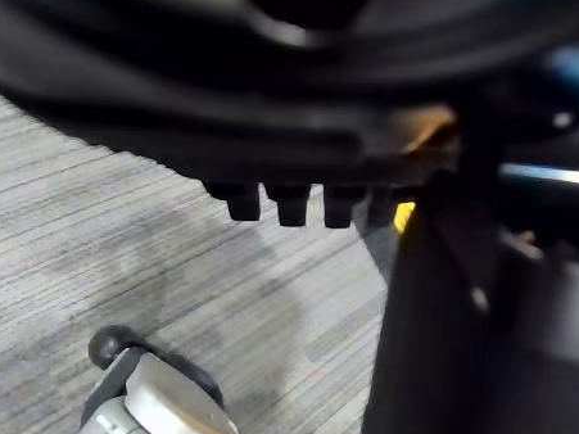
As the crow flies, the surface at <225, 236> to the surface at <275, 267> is 10 cm.
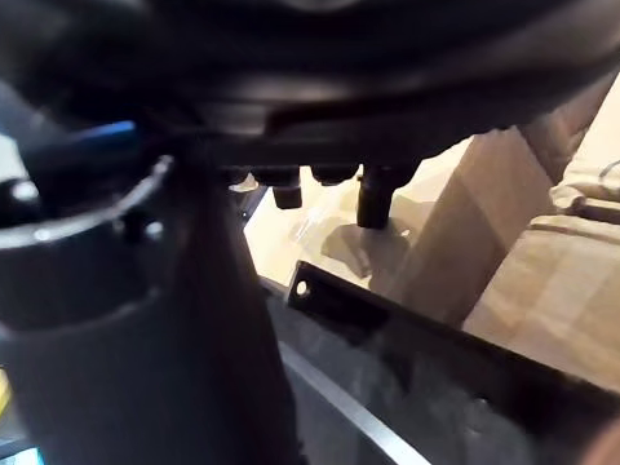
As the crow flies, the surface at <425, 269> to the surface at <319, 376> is 6 cm.
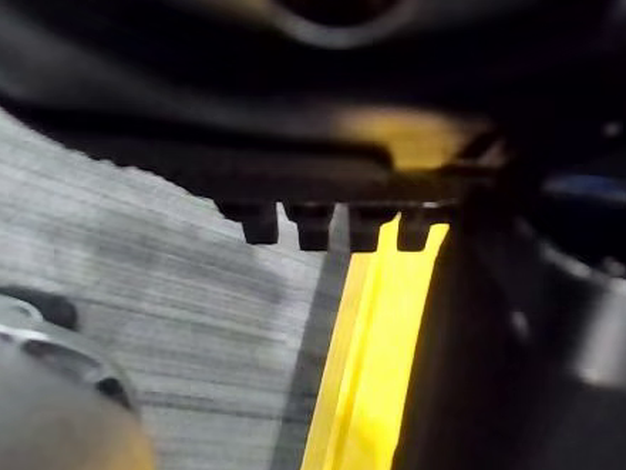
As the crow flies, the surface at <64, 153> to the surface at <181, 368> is 31 cm.
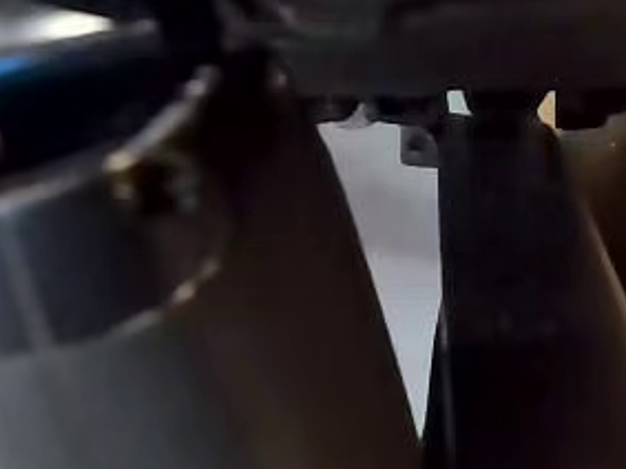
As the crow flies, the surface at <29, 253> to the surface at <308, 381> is 2 cm.
